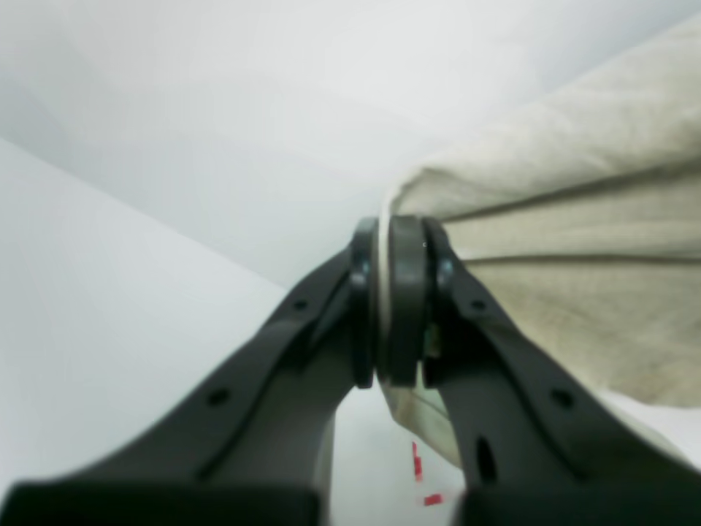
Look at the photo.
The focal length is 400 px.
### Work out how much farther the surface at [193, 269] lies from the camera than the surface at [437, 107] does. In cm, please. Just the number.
20.7

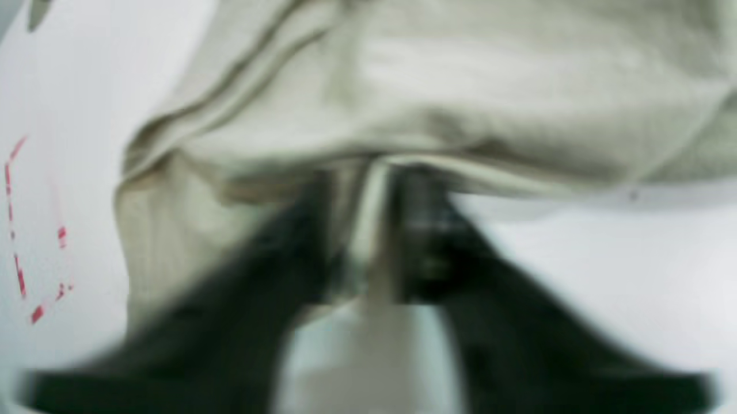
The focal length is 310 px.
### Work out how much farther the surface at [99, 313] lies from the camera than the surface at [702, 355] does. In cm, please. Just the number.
9.9

